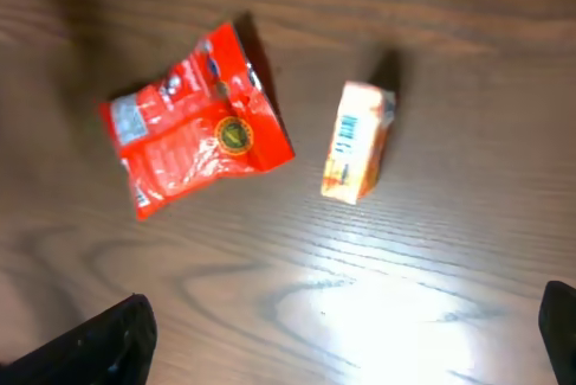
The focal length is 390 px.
1. If someone said the camera shows the packet at [195, 129] on the gripper's right, would you agree or disagree?
disagree
2. A card covers exactly one half of the image, left or right. Which half must it be if the packet at [195, 129] is hidden?
left
